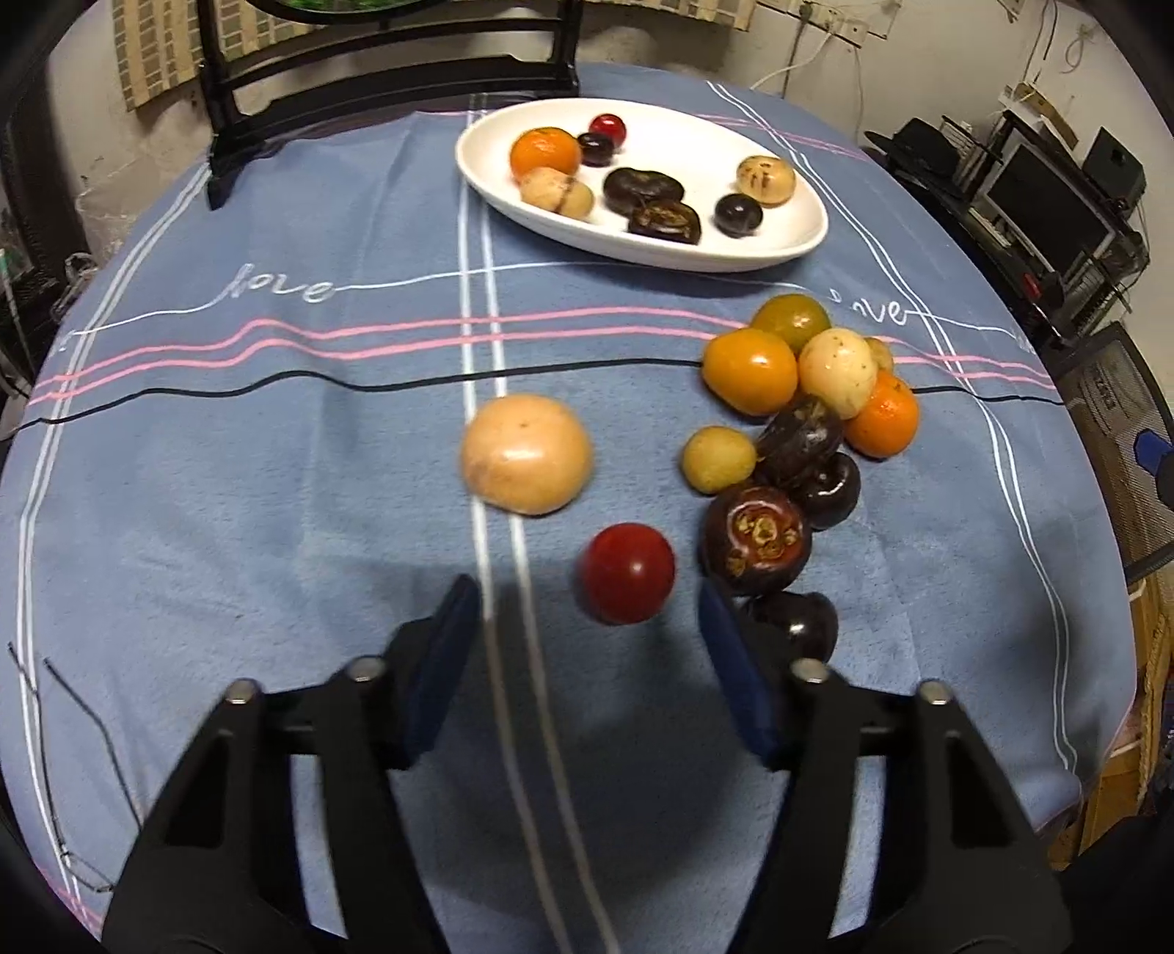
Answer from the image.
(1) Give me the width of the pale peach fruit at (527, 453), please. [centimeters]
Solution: The pale peach fruit at (527, 453): about 5 centimeters.
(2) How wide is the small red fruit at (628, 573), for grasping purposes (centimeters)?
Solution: Somewhere near 3 centimeters.
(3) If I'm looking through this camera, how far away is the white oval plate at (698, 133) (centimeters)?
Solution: Maybe 31 centimeters.
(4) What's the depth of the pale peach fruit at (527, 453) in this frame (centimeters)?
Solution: Roughly 14 centimeters from the viewpoint.
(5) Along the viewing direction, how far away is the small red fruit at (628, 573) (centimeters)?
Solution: Its depth is about 13 centimeters.
